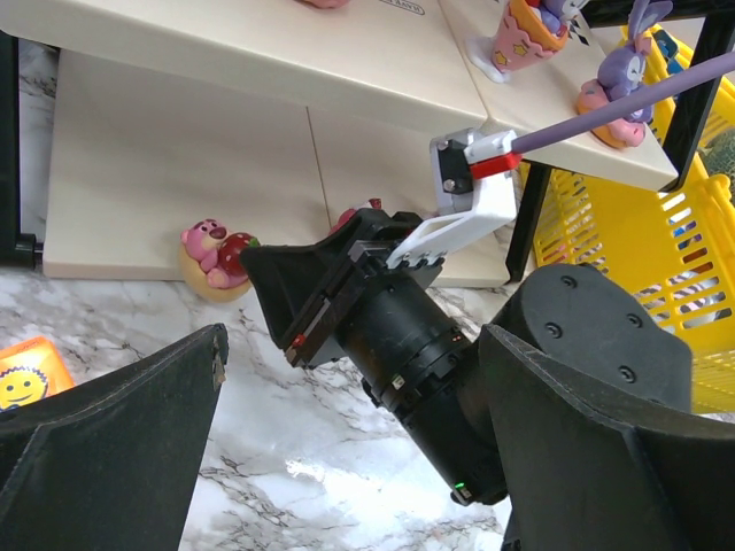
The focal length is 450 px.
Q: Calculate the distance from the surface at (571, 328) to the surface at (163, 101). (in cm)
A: Estimated: 40.8 centimetres.
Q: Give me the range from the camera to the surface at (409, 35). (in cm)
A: Approximately 26.6 centimetres.
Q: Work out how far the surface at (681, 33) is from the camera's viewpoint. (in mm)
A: Looks like 599 millimetres.
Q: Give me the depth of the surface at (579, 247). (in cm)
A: It's roughly 55.1 centimetres from the lens.
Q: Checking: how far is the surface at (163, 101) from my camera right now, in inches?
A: That's 16.1 inches.
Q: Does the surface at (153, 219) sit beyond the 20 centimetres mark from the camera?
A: yes
